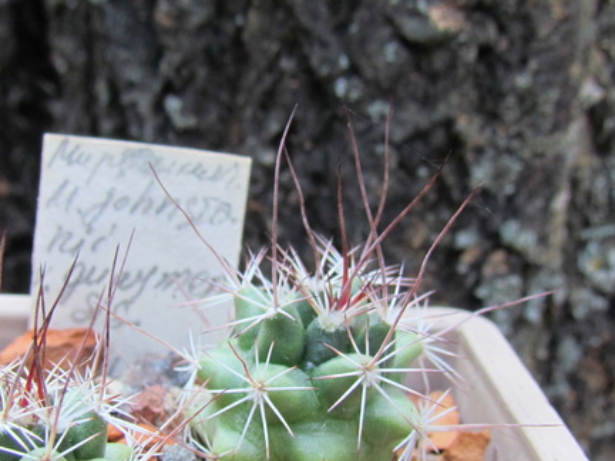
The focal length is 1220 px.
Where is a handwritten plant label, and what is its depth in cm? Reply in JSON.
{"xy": [154, 228], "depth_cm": 17.8}
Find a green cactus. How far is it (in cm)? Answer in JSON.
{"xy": [315, 386], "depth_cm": 14.5}
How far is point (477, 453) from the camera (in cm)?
17.2
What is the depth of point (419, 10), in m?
0.20
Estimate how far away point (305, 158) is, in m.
0.21
